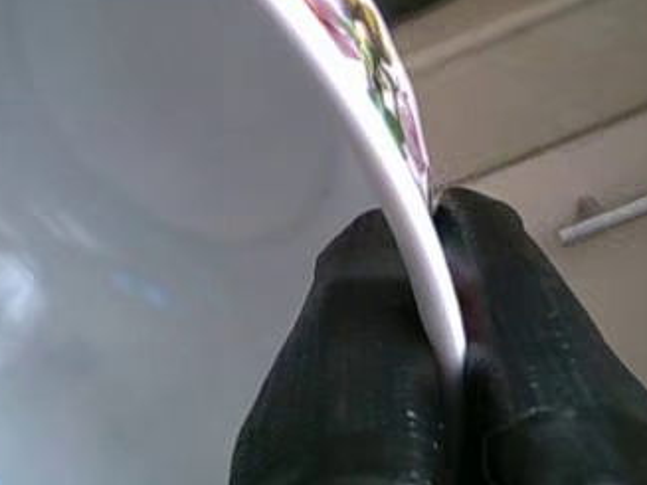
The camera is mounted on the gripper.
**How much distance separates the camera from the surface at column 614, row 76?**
About 45.1 cm.

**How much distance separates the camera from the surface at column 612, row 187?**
About 48.4 cm.

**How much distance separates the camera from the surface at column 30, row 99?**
About 14.9 cm.

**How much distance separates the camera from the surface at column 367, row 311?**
About 6.6 cm.

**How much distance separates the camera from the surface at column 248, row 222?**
About 14.6 cm.

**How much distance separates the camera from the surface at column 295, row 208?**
About 13.8 cm.

